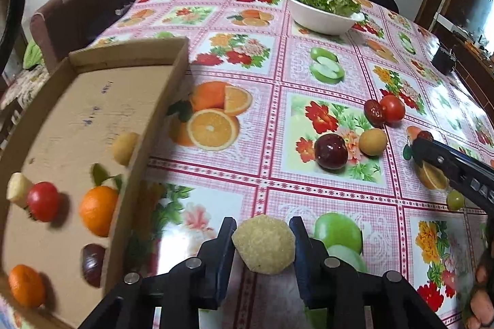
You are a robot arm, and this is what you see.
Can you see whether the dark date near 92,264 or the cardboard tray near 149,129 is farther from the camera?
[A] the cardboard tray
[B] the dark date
A
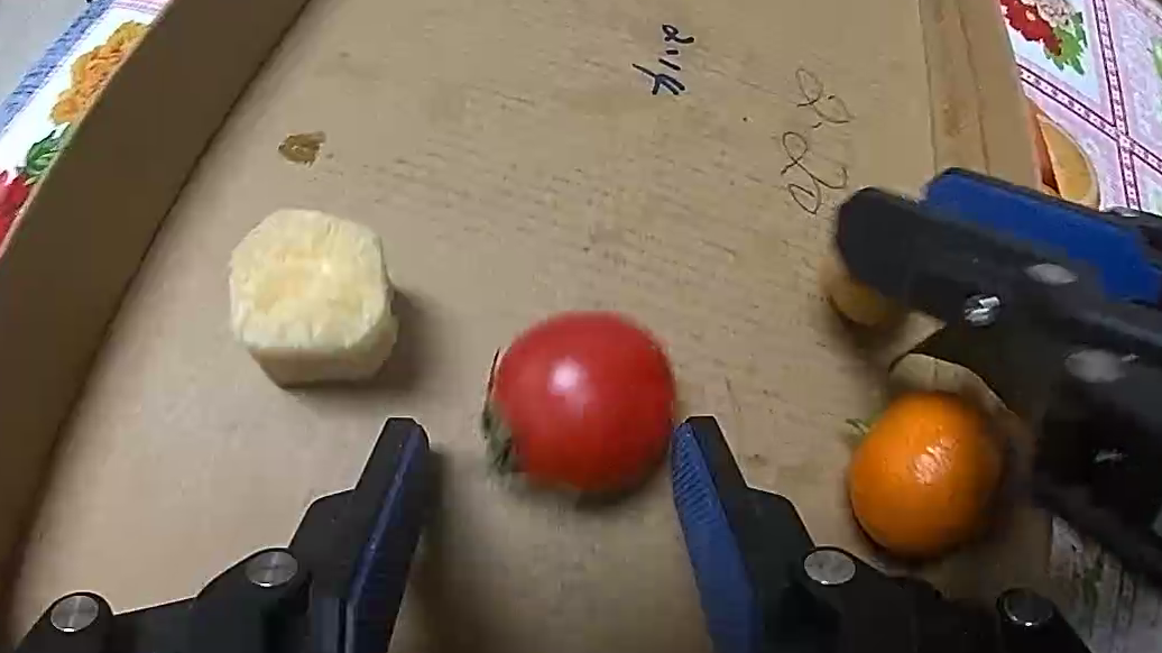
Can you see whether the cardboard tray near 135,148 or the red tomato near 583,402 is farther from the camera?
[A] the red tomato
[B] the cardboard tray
B
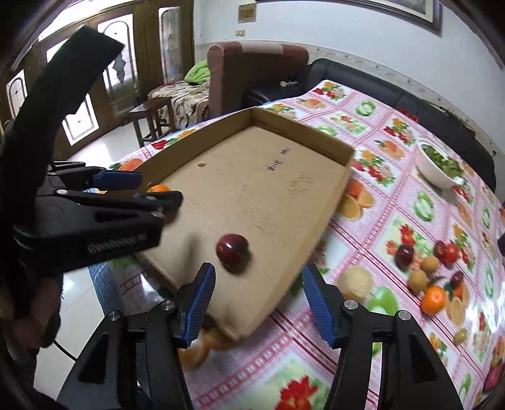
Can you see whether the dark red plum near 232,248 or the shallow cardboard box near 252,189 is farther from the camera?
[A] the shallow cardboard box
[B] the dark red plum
A
